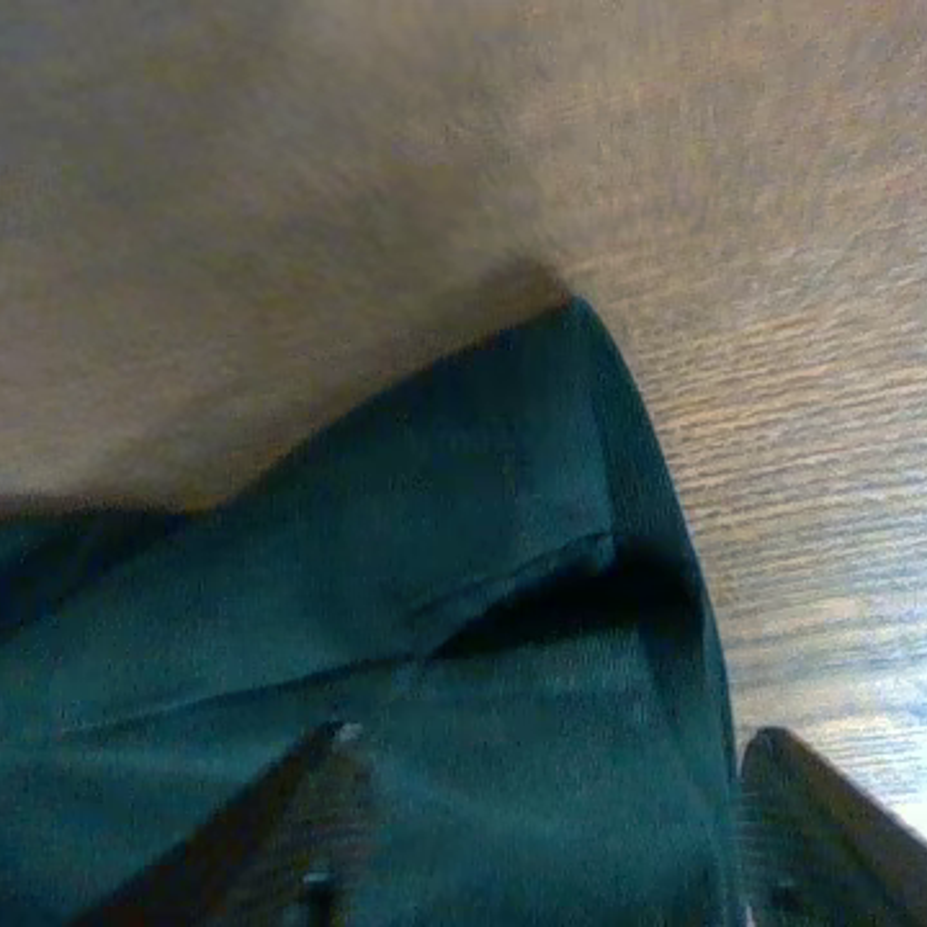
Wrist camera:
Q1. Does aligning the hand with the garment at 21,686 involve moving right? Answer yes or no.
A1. No

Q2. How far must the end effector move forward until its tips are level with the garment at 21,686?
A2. 0.08 m

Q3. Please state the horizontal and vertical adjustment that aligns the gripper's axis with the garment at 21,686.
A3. 0.12 m to the left; 0.05 m down

